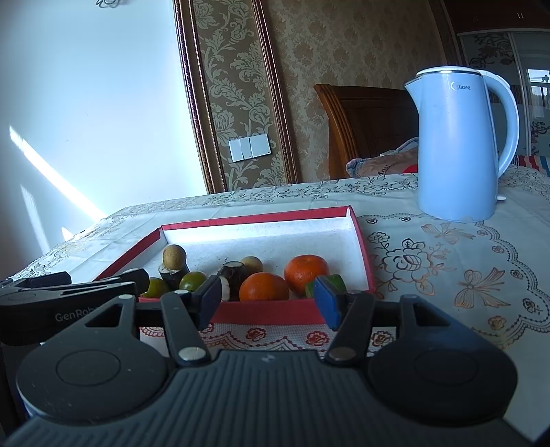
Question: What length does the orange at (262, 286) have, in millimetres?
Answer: 40 mm

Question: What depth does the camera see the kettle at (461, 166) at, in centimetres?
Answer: 28.7 cm

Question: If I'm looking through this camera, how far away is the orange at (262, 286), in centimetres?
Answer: 20.8 cm

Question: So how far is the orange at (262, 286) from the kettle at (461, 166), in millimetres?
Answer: 322 mm

